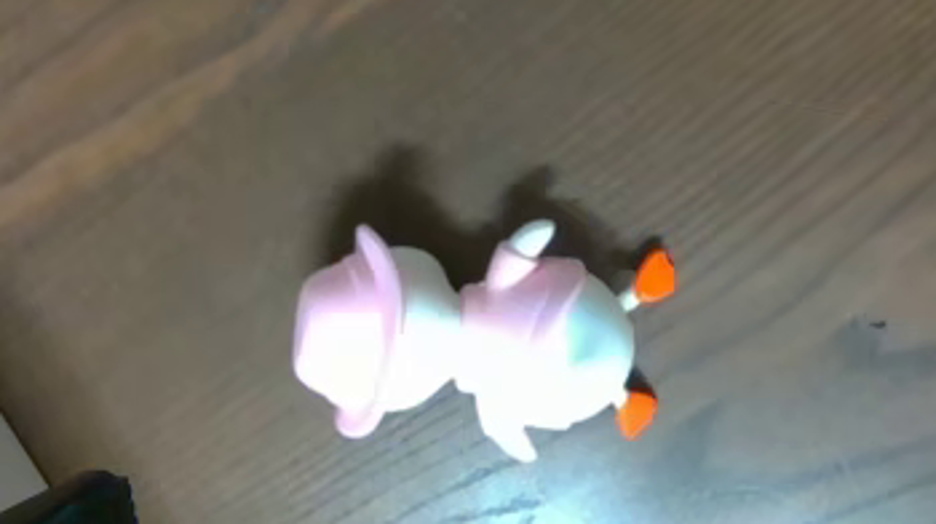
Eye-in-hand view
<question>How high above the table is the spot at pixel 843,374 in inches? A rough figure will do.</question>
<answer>0 in</answer>
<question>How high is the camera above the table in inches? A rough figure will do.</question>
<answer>12 in</answer>
